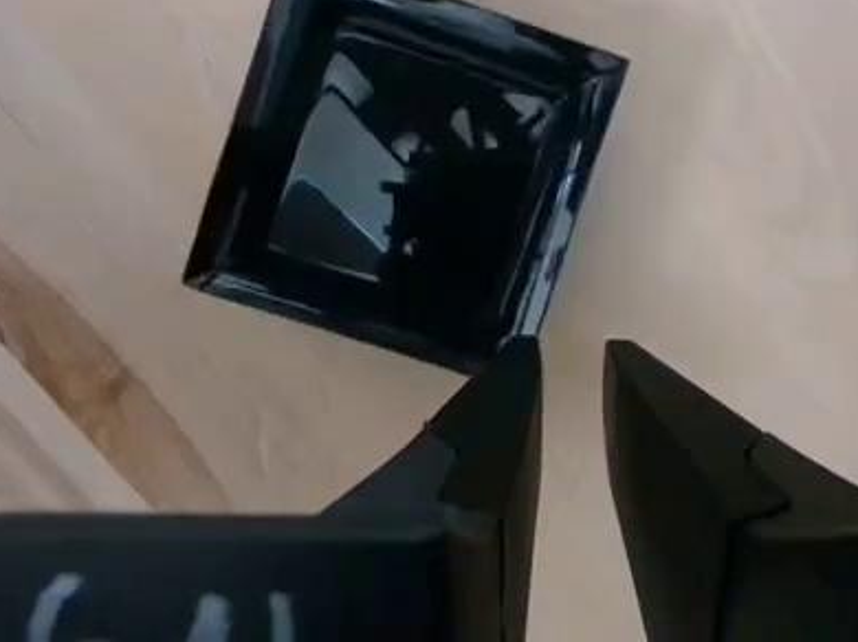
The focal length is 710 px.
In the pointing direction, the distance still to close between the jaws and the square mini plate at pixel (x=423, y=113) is 1.2 inches.
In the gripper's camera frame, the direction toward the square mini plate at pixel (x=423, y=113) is up.
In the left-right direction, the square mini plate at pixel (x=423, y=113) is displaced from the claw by 1.1 inches to the left.
